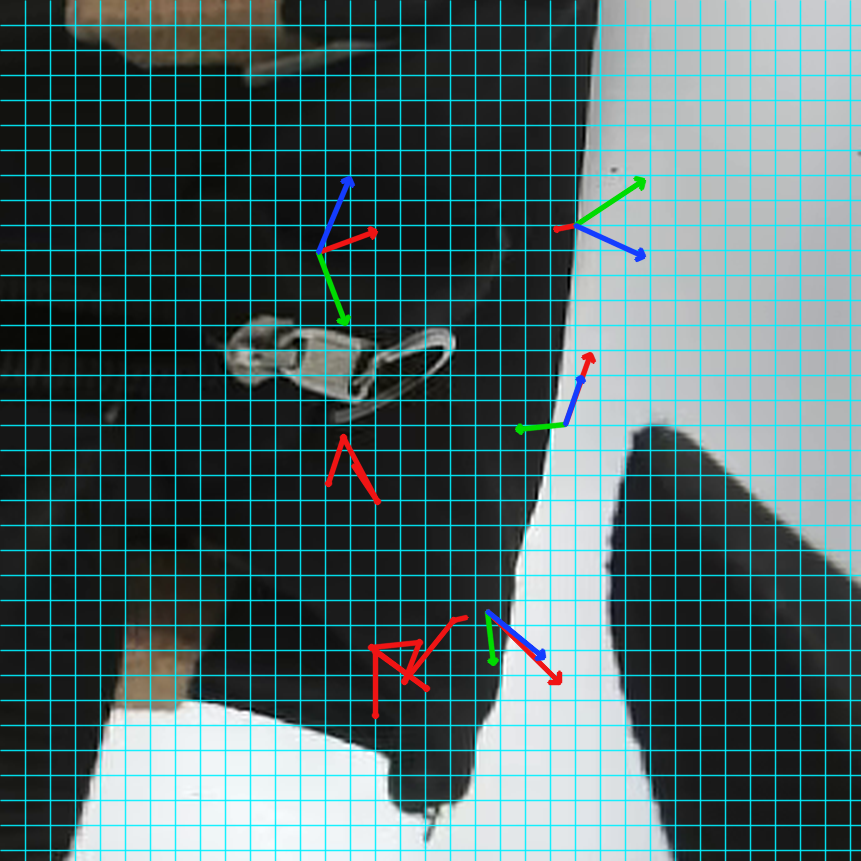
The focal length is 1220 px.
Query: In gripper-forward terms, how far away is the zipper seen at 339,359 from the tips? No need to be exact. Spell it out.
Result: four centimetres
